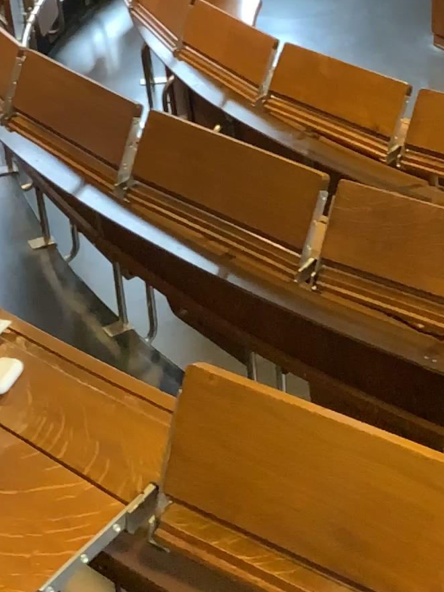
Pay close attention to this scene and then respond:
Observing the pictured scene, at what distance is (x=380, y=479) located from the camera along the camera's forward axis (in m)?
1.13

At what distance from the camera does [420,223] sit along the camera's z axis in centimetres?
195

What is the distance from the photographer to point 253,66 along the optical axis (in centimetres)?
339

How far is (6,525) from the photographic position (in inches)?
52.4

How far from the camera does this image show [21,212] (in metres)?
4.06

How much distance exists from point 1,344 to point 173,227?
35.1 inches

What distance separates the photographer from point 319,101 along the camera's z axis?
312 cm

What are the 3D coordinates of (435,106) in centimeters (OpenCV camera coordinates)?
(56, -50, 279)

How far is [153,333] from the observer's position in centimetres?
341

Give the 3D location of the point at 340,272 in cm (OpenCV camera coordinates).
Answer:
(23, -4, 208)

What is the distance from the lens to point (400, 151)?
2904 mm

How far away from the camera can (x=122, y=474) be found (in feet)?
4.52

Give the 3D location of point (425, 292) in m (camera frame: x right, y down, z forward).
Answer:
(0.37, 0.00, 1.96)
